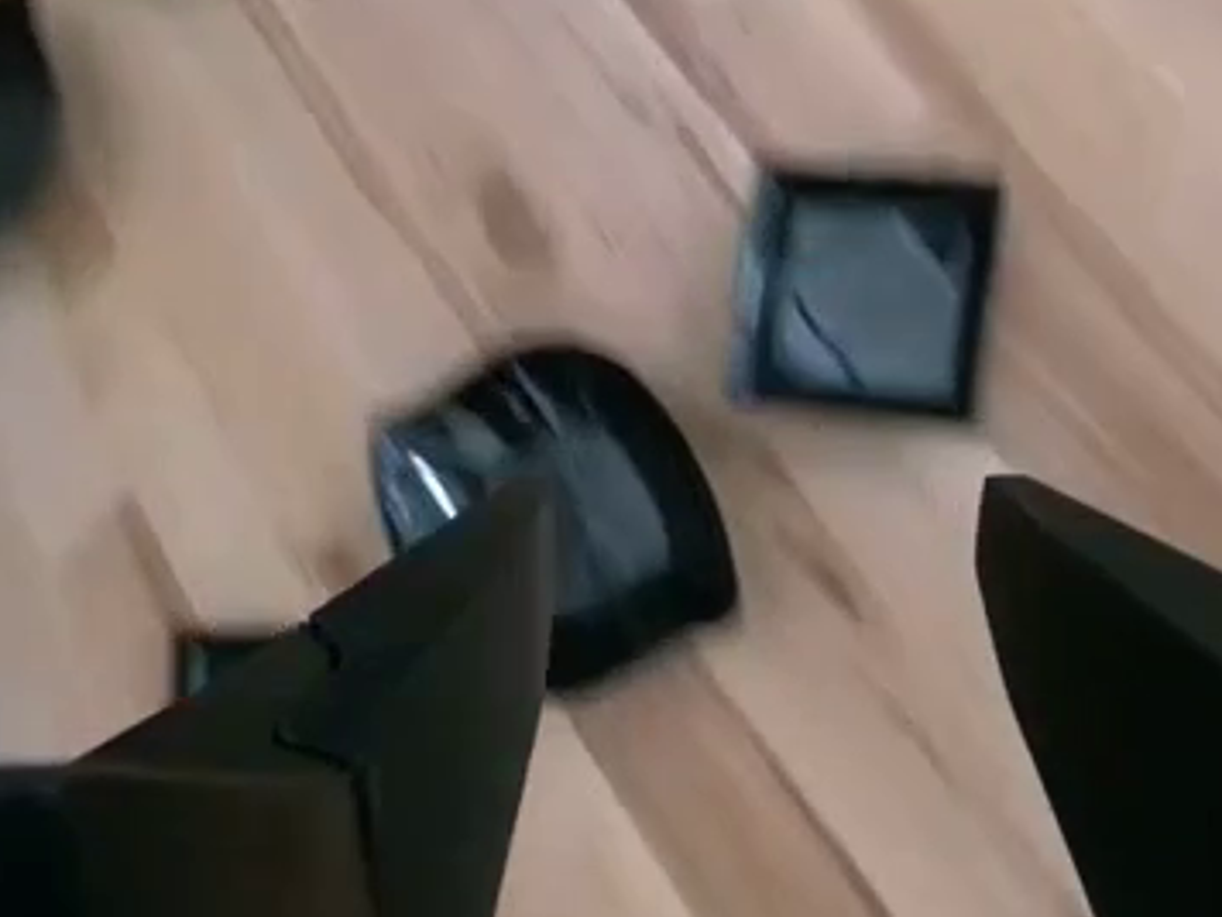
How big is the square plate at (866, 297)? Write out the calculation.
True size ≈ 6.0 cm
Edges: (740, 278), (983, 302)
Size in the image = sqrt((983 - 740)^2 + (302 - 278)^2) = 244 px
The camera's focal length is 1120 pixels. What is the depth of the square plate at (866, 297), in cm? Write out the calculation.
Distance = focal length * true size / size in the image = 1120 * 6.0 / 244 = 27.5 cm
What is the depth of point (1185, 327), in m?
0.260
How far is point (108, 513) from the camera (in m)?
0.361
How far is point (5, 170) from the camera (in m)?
0.374
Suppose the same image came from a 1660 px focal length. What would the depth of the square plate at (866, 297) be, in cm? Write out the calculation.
Distance = focal length * true size / size in the image = 1660 * 6.0 / 244 = 40.8 cm
